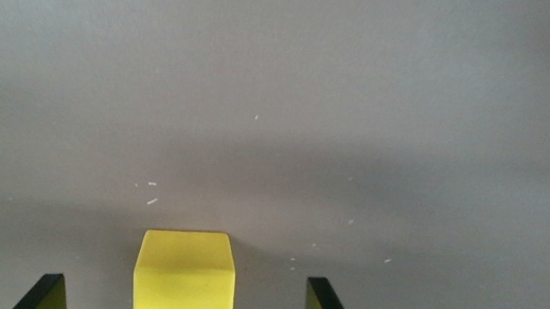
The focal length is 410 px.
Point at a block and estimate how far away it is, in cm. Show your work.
Position in the image: (185, 308)
Endpoints: (133, 293), (234, 297)
Span in pixels = √((234 - 133)² + (297 - 293)²) = 101 px
Actual span ≈ 4.9 cm
Depth = focal length · actual span / span in pixels = 410 · 4.9 / 101 = 19.9 cm
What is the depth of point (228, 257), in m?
0.218
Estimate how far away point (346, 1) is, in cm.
22.4
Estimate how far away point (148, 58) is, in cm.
22.8
